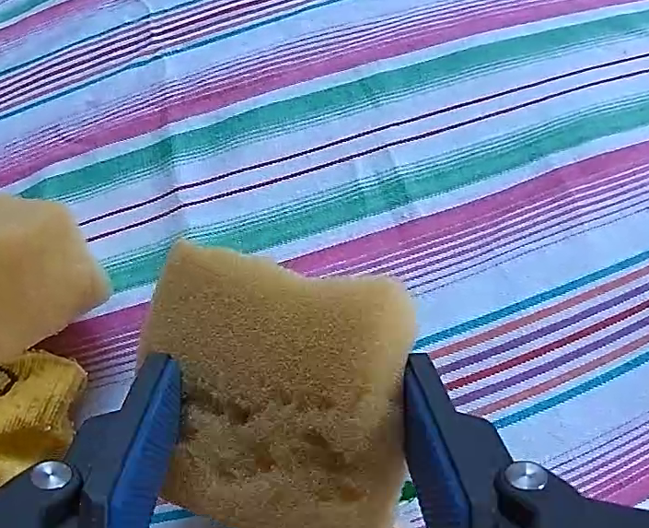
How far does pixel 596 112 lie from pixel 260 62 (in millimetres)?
134

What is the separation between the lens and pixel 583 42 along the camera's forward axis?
0.670 feet

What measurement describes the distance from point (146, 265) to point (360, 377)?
10.4cm

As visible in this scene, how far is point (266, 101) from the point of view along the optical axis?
20.7 cm

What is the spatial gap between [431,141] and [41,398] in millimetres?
150

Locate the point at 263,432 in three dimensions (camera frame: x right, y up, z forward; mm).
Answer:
(-12, -33, 108)

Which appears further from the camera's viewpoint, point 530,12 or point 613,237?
point 530,12

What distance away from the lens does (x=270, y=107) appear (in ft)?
0.675

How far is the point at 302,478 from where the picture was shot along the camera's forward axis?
0.103 metres

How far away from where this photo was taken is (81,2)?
0.248 metres

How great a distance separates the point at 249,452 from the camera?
10.8 cm

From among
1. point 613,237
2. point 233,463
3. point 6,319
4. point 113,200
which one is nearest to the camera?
point 233,463

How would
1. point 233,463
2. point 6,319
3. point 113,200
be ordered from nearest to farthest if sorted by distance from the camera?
point 233,463 → point 6,319 → point 113,200

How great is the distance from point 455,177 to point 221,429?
0.117 m

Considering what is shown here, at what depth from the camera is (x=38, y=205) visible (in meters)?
0.148

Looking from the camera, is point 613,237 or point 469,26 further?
point 469,26

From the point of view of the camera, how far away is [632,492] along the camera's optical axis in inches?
5.38

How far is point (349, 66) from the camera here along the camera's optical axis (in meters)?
0.210

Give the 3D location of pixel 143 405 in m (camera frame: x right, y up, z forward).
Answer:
(-0.031, -0.025, 0.094)

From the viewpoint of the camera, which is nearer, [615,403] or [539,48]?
[615,403]

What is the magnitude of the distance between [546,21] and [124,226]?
0.189m

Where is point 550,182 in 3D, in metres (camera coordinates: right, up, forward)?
(0.077, 0.026, 0.180)

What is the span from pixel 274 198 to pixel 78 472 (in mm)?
128
